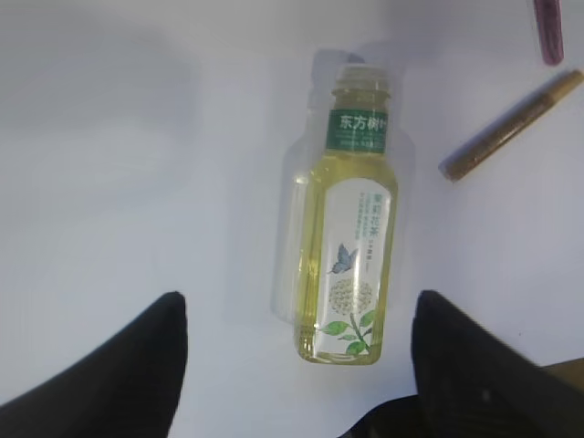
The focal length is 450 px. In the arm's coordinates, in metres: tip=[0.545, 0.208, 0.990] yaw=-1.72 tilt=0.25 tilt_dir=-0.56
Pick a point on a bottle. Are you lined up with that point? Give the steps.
Bottle: at (351, 237)
Where the gripper would land: (266, 206)
Offset right in the image ~ 0.052 m
Offset up in the image ~ -0.012 m
Image right, in the arm's axes = (cos(yaw), sin(yaw)) = (cos(-1.72), sin(-1.72)) = (-0.149, -0.989)
Image up, in the arm's axes = (-sin(yaw), cos(yaw)) = (0.989, -0.149)
Move = offset right * image right + offset up * image up = 0.052 * (-0.149, -0.989) + (-0.012) * (0.989, -0.149) = (-0.020, -0.050) m
New position = tip + move = (0.545, 0.208) + (-0.020, -0.050) = (0.525, 0.158) m
Distance to move = sqrt((-0.020)**2 + (-0.050)**2) = 0.054 m
Lined up (within 0.02 m)? 0.054 >= 0.02, so no
